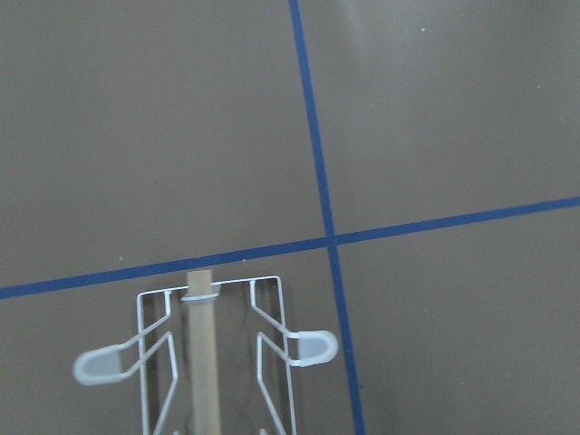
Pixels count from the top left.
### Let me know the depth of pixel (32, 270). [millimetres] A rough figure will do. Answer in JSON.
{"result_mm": 387}

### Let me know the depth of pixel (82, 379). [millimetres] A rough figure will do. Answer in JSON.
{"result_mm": 237}

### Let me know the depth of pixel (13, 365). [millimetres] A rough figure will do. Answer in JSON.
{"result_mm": 375}

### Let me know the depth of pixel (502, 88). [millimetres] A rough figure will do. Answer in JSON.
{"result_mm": 472}

